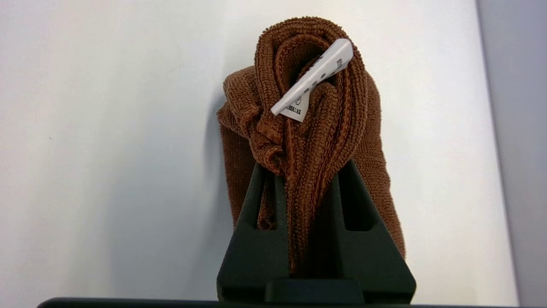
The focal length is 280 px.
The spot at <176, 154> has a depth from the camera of 155mm.
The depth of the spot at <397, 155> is 227mm.
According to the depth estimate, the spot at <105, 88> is 147mm from the camera.
